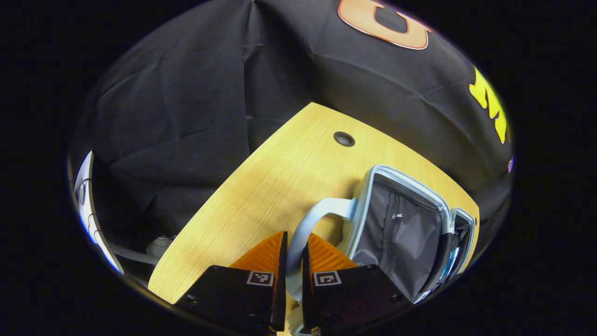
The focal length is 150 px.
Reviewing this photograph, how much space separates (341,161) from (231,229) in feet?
0.735

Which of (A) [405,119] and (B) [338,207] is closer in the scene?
(B) [338,207]

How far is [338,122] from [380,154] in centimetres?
14.1

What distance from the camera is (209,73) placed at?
270 mm

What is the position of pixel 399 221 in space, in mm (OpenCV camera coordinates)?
(163, 93, 180)

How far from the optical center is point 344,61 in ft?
0.882

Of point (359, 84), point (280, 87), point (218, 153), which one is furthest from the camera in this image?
point (218, 153)

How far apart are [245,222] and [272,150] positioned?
0.145 m

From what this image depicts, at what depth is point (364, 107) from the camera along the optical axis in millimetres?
353

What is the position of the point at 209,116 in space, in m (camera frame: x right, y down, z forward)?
(-0.280, -0.193, 0.381)

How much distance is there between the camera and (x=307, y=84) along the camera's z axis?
1.205 ft

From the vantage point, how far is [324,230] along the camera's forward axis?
7.25 inches

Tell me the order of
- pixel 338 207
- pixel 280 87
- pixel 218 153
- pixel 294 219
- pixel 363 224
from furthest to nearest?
1. pixel 218 153
2. pixel 280 87
3. pixel 294 219
4. pixel 338 207
5. pixel 363 224

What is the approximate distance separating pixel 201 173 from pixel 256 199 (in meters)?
0.509

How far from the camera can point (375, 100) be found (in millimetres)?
322

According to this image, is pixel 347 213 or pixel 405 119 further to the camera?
pixel 405 119

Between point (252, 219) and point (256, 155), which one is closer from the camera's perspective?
point (252, 219)

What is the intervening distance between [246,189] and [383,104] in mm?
407

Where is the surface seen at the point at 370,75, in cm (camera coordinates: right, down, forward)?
(18.9, -27.8, 27.2)

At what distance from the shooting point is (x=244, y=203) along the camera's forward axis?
18.5 cm

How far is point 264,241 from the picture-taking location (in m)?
0.114

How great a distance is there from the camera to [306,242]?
0.372 ft

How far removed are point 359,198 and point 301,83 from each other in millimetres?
389
